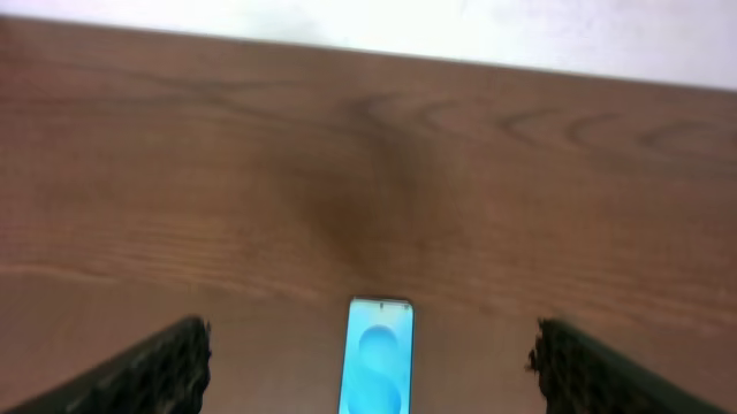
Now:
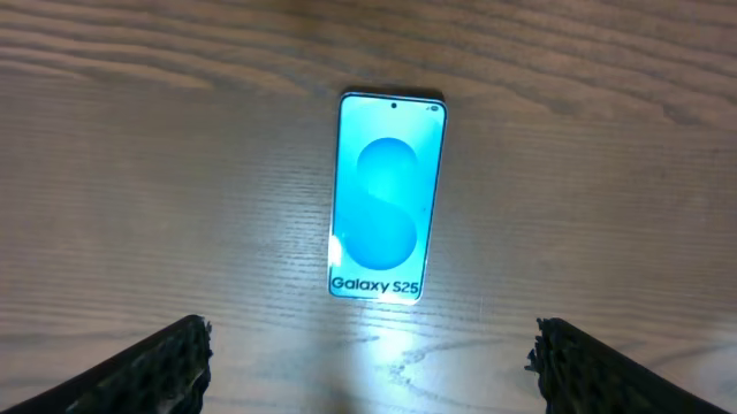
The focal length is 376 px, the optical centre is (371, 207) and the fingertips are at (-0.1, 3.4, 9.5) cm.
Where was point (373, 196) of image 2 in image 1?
[368, 368]
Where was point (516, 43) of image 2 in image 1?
[451, 273]
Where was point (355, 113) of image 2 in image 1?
[358, 312]
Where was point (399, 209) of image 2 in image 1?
[387, 378]
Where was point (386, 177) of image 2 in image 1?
[377, 354]
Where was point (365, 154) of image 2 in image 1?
[364, 338]
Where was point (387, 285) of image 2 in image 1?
out of view
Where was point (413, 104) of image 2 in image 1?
[394, 303]
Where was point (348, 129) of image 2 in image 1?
[353, 321]
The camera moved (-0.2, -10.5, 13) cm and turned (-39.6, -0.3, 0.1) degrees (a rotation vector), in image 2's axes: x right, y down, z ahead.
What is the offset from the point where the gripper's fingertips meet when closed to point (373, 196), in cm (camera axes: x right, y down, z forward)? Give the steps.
In image 1: (368, 368)
Lens distortion: small
With the camera's turn undone = (368, 368) rotated by (39.6, 0.3, -0.1) degrees = (370, 96)
Disparity in y = 96 - 196 = -100 px
Pixels from centre = 96 - 207 = -111 px
Depth = (focal length * move down - pixels from centre * move ahead) / disparity = (376 * (-10.5) - (-111) * 13) / (-100) = (-3948 - (-1443)) / (-100) = -2505 / (-100) = 25.1 cm
Right of the camera = (x - centre x) * depth / focal length = (373 - 371) * 25.1 / 376 = 0.1 cm
Down from the camera = (y - centre y) * depth / focal length = (196 - 207) * 25.1 / 376 = -0.7 cm
Offset = (right, down, depth) - fingertips = (0.1, -0.7, 25.1) - (-0.1, 3.4, 9.5) = (0.2, -4.1, 15.6) cm
If I closed now, would that point be between the fingertips? no
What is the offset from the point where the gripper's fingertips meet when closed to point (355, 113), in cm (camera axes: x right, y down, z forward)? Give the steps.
In image 1: (358, 312)
Lens distortion: small
With the camera's turn undone = (358, 312) rotated by (39.6, 0.3, -0.1) degrees = (359, 40)
Disparity in y = 40 - 113 = -73 px
Pixels from centre = 40 - 207 = -167 px
Depth = (focal length * move down - pixels from centre * move ahead) / disparity = (376 * (-10.5) - (-167) * 13) / (-73) = (-3948 - (-2171)) / (-73) = -1777 / (-73) = 24.3 cm
Right of the camera = (x - centre x) * depth / focal length = (355 - 371) * 24.3 / 376 = -1.0 cm
Down from the camera = (y - centre y) * depth / focal length = (113 - 207) * 24.3 / 376 = -6.1 cm
Offset = (right, down, depth) - fingertips = (-1.0, -6.1, 24.3) - (-0.1, 3.4, 9.5) = (-0.9, -9.5, 14.8) cm
If I closed now, would that point be between the fingertips? no
